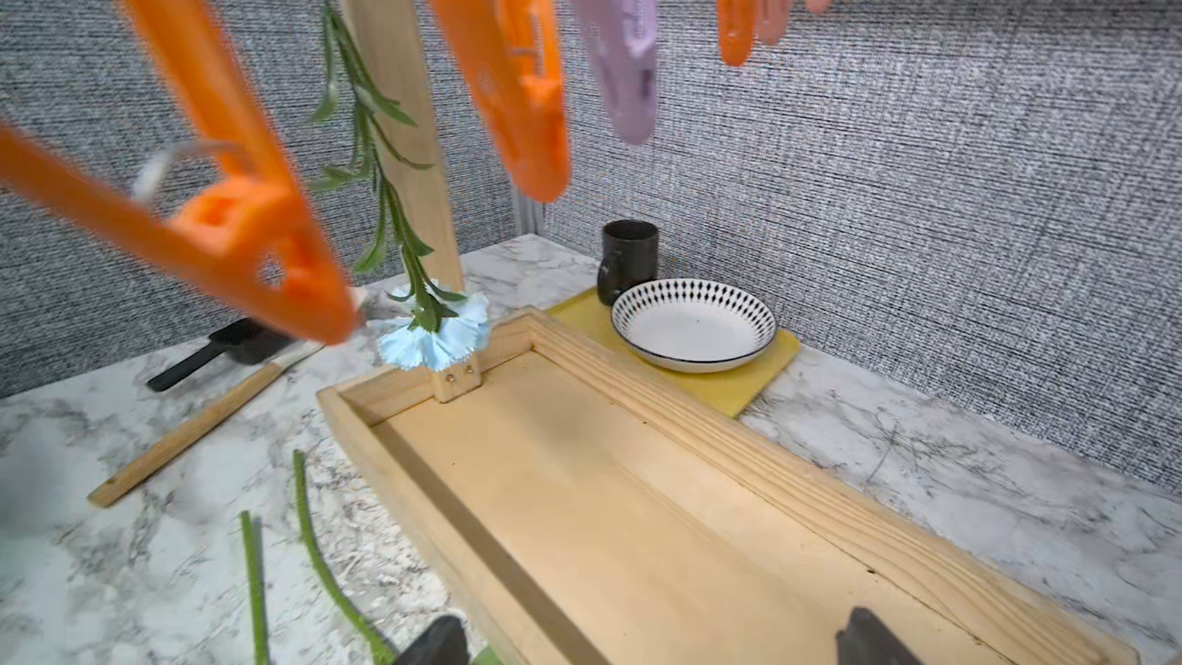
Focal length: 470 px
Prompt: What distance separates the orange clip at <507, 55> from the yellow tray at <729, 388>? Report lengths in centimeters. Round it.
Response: 45cm

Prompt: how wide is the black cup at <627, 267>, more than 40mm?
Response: yes

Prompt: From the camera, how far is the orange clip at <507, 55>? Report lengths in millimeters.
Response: 102mm

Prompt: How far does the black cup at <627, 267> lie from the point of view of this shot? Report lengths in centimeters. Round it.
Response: 64cm

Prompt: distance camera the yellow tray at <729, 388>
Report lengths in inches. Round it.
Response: 21in

